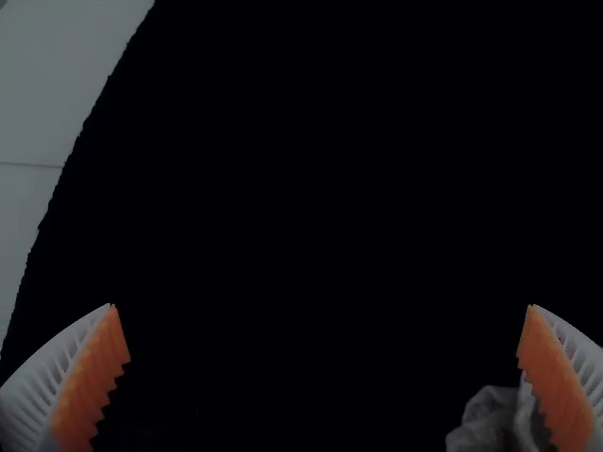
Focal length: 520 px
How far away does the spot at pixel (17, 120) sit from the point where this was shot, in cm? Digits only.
29.0
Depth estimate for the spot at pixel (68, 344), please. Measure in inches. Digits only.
4.0
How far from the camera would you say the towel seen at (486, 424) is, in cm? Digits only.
19.8
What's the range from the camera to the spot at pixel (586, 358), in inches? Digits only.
3.6
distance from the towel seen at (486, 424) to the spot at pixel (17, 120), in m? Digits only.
0.339
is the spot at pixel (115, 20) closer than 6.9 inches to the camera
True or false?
false
